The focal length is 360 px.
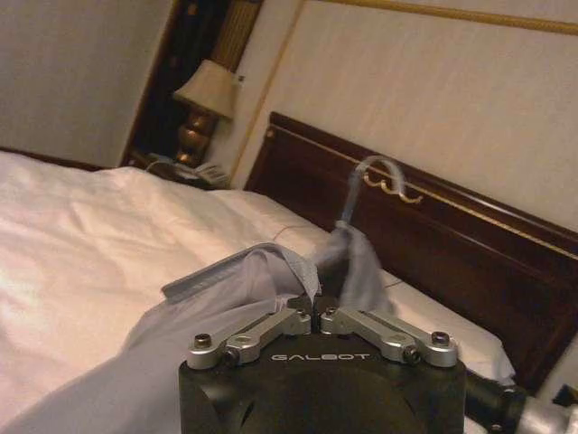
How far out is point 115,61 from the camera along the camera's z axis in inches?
126.06

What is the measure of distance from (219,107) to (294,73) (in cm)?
55.9

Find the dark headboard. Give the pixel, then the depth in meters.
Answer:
[470,262], 1.627 meters

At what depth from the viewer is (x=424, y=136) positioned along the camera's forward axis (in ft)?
6.068

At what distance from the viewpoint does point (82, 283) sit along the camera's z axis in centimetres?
76.3

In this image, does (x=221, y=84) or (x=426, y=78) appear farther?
(x=221, y=84)

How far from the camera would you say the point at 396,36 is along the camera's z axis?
6.517ft

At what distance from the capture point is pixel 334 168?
2.082 meters

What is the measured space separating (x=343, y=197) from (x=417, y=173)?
1.397 feet

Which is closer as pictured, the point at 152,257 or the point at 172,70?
the point at 152,257

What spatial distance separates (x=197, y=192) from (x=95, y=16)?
7.533ft

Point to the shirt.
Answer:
(245, 299)

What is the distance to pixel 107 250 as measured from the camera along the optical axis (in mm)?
963

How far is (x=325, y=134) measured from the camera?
212.4 centimetres

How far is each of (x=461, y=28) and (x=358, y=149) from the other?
78.1 cm

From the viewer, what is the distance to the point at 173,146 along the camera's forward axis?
141.82 inches

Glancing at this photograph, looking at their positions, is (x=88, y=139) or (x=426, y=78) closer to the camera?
(x=426, y=78)

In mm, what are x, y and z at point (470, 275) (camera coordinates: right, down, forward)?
(822, 248, 1623)

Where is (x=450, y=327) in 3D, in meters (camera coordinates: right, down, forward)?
(0.606, 0.405, 1.344)
